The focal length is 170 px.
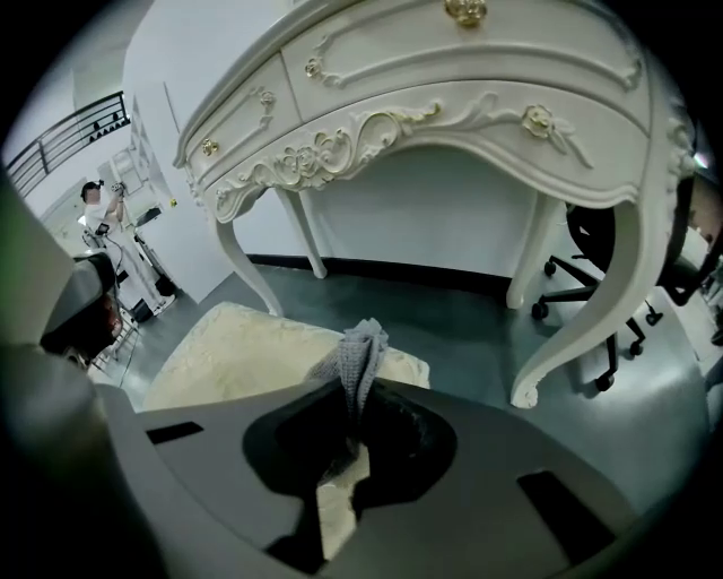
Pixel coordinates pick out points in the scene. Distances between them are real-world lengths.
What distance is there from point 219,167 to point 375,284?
2.402 ft

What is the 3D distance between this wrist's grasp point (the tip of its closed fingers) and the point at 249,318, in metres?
0.158

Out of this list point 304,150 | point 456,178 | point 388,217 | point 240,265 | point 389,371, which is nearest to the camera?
point 389,371

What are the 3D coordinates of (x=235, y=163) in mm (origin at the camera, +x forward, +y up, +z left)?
(227, 235, 225)

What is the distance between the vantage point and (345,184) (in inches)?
23.89

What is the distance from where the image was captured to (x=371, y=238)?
73.2cm

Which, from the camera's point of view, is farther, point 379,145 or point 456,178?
point 456,178

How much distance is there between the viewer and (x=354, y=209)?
0.671 metres

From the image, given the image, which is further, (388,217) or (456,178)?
(388,217)

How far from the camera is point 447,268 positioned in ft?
2.174

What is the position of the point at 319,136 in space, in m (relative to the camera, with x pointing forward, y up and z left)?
(0.160, 0.187, 0.048)

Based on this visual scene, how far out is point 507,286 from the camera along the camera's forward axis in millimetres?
566

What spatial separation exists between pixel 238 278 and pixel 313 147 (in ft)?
4.658

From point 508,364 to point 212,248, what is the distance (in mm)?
1990

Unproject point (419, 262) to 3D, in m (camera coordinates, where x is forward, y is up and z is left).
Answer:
(0.710, 0.125, -0.264)

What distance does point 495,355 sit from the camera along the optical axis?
1.512 ft

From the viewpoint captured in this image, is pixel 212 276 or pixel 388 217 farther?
pixel 212 276

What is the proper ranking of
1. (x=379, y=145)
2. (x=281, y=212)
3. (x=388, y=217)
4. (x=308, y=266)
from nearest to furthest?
(x=379, y=145) < (x=388, y=217) < (x=281, y=212) < (x=308, y=266)

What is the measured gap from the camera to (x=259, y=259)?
4.159ft

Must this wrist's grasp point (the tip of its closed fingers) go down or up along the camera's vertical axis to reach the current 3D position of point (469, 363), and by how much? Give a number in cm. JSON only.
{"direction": "down", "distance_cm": 18.0}

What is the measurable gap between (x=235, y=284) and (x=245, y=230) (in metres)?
0.435

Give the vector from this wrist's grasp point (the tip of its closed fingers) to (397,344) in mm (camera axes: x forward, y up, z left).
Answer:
(493, -139, -147)

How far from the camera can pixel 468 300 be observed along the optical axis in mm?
643

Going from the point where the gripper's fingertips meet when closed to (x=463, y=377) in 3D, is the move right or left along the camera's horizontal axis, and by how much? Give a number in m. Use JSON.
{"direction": "right", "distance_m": 0.334}

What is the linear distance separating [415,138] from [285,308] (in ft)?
2.981

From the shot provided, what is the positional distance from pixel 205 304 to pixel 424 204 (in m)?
1.627

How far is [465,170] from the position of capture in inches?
15.87
